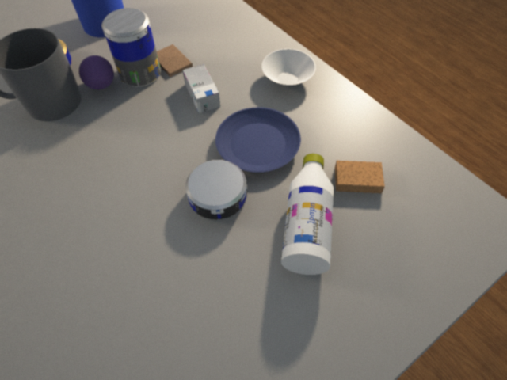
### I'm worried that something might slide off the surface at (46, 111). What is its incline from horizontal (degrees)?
about 86°

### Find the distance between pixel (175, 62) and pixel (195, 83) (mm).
about 96 millimeters

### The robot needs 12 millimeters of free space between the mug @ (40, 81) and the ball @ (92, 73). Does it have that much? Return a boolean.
false

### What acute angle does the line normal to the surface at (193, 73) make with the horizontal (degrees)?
about 90°

